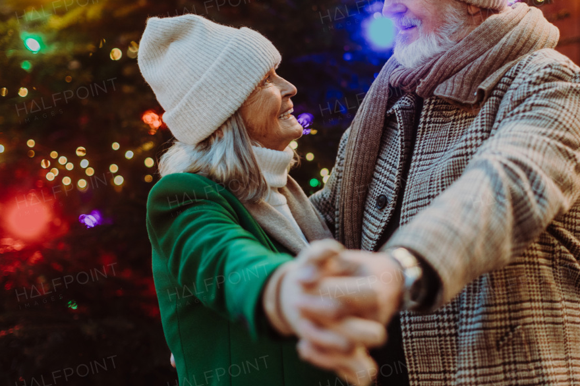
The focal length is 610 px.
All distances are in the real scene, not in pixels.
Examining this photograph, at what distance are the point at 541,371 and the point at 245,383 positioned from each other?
629 millimetres

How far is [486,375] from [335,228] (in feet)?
2.25

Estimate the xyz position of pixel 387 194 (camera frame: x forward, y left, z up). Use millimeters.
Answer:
(1538, -247, -4)

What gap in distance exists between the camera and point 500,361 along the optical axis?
1249 mm

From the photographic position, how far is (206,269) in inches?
42.1

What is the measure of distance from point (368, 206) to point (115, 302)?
4.91 ft

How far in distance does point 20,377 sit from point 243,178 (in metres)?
1.60

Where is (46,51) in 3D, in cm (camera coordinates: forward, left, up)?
(247, 98, 57)

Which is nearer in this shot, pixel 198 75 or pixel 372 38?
pixel 198 75

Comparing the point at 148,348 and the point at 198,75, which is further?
the point at 148,348

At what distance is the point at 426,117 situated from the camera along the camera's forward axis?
1.51 metres

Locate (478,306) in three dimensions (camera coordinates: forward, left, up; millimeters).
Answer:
(1270, -392, -236)

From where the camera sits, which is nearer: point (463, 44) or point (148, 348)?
point (463, 44)

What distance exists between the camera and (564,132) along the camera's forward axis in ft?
3.61

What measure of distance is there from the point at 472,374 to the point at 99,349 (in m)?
1.81

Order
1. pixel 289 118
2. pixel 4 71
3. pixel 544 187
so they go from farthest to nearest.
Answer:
pixel 4 71, pixel 289 118, pixel 544 187

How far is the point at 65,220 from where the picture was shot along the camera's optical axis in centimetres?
271

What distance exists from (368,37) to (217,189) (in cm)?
142

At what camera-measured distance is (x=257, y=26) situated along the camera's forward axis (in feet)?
7.94

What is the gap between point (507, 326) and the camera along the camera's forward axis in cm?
125

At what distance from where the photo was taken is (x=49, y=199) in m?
2.70

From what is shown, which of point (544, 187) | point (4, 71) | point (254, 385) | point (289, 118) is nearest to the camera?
point (544, 187)

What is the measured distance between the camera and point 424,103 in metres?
1.53
